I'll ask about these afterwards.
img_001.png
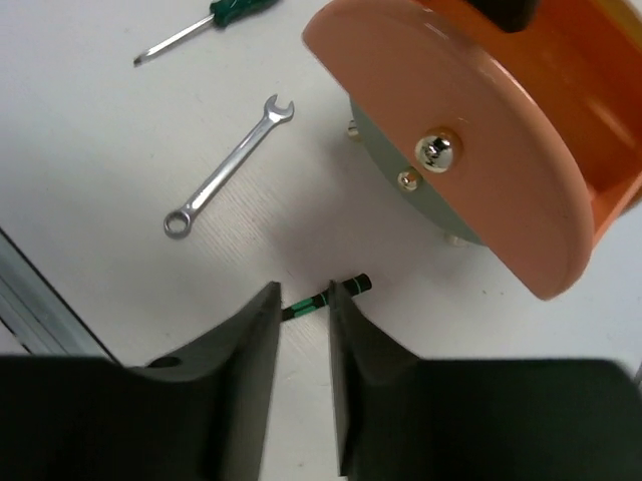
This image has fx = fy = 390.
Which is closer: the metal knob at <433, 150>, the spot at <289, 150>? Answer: The metal knob at <433, 150>.
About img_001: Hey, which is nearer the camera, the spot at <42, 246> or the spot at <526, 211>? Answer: The spot at <526, 211>.
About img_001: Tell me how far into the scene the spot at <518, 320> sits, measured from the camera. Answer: Approximately 41.7 cm.
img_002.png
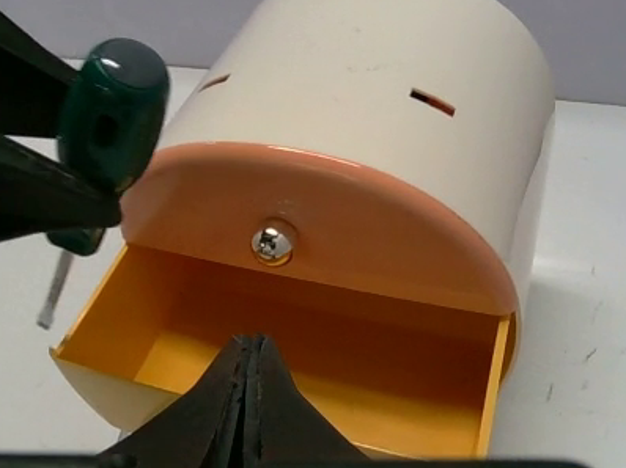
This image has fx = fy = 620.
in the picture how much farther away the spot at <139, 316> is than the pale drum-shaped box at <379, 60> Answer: Approximately 6.6 cm.
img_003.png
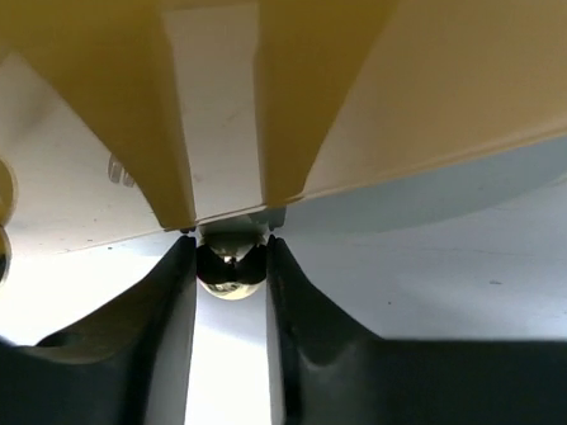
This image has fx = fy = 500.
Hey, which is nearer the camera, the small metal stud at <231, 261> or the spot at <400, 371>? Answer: The spot at <400, 371>.
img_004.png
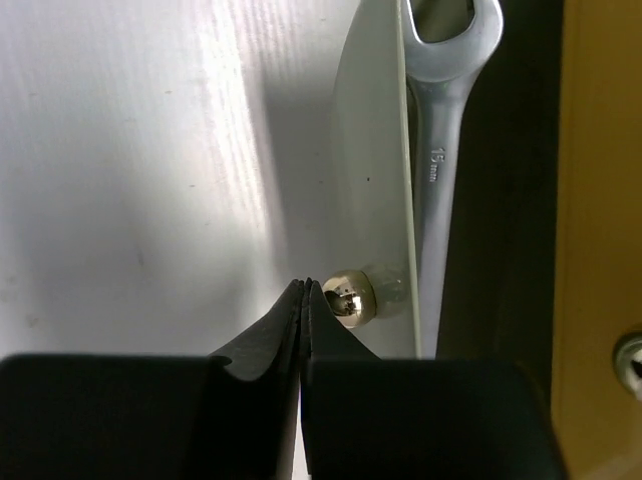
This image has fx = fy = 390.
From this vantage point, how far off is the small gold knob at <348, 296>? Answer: Approximately 13.5 cm.
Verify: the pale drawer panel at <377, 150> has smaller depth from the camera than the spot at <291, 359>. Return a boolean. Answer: False
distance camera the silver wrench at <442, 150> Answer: Approximately 11.6 cm.
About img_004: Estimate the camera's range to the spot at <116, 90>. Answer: Approximately 15.8 cm.
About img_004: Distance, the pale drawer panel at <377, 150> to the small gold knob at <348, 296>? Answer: Approximately 4.9 cm.
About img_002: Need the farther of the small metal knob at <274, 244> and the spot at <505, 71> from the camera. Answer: The spot at <505, 71>.
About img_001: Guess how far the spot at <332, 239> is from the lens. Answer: Approximately 39.1 cm.
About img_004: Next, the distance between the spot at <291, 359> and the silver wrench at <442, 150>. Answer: Approximately 7.7 cm.
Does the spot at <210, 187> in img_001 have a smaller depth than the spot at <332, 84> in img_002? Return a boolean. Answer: False
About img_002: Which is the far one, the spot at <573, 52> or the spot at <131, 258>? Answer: The spot at <573, 52>.
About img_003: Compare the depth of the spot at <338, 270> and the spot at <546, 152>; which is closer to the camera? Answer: The spot at <546, 152>.
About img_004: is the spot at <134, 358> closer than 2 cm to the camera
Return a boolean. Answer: False
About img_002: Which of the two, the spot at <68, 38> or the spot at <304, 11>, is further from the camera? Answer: The spot at <68, 38>.
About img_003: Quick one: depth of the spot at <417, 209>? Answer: Approximately 17.4 cm.
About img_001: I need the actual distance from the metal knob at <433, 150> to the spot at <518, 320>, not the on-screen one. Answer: Approximately 30.0 cm.
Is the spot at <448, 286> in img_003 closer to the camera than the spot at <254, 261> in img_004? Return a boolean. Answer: True
